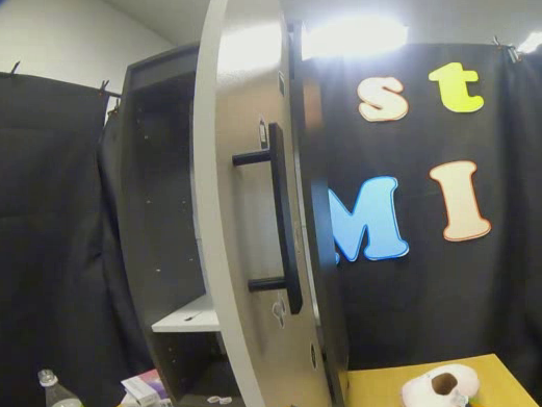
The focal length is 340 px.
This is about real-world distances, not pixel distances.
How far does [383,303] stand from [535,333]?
0.529 meters

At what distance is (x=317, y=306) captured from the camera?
0.523 m

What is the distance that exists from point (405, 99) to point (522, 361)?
1.161 metres

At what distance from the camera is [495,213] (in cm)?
90.2

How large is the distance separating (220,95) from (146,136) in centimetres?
54.6

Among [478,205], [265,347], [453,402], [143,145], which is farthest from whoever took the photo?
[478,205]

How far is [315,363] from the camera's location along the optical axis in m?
0.428

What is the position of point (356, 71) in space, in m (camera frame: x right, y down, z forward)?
(0.292, -0.611, 1.221)

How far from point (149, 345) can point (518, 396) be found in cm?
83.8

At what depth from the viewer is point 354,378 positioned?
78.3cm

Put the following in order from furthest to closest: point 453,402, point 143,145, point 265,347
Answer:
1. point 143,145
2. point 453,402
3. point 265,347

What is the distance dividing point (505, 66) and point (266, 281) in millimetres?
1392

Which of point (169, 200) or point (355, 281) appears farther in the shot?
point (355, 281)

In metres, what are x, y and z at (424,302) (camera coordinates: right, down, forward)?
(0.481, 0.353, 0.930)

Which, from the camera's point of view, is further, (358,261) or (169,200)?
(358,261)

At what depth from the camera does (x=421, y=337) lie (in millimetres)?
909

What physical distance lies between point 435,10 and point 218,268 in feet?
6.106

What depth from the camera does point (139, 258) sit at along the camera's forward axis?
641mm

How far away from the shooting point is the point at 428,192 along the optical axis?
1.007 meters

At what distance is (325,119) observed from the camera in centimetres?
119.2

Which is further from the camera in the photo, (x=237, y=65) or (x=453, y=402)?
(x=453, y=402)

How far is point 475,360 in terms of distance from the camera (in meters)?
0.716

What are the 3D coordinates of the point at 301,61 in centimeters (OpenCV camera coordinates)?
(3.3, -28.8, 55.2)
